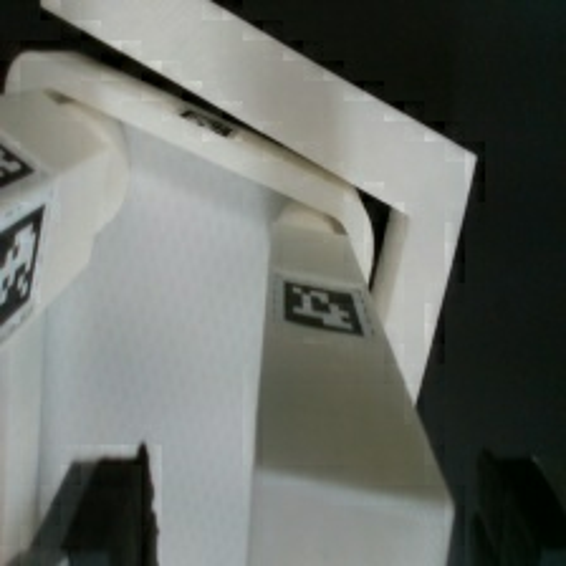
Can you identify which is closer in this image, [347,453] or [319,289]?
[347,453]

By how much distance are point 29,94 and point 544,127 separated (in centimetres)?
21.3

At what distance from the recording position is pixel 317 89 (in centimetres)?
15.1

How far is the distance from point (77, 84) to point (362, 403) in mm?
136

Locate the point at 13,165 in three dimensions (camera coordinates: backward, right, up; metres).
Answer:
(-0.117, -0.080, 0.019)

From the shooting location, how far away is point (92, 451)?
0.684ft

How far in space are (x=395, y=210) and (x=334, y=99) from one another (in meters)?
0.038

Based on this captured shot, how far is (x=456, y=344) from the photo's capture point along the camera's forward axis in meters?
0.194

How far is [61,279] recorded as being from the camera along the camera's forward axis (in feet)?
0.472

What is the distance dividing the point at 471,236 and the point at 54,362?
0.206 m

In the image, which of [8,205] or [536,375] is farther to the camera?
[536,375]

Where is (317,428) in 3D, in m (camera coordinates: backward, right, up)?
(-0.071, 0.005, -0.015)

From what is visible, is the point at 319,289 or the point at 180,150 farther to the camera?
the point at 180,150

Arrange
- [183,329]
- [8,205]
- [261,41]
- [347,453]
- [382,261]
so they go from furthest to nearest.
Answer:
[183,329] > [382,261] > [261,41] > [8,205] > [347,453]

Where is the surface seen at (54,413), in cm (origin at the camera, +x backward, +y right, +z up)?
(-20.6, -12.0, -3.9)

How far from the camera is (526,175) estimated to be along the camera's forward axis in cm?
18.1

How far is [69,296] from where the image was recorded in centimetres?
19.6

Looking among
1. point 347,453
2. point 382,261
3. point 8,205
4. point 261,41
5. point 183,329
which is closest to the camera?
point 347,453

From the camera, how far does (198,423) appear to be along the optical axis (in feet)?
0.668

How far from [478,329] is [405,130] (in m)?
0.077

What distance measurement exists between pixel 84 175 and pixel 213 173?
0.056 metres

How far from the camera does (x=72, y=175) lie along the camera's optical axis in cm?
13.4

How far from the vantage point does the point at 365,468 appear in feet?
0.213
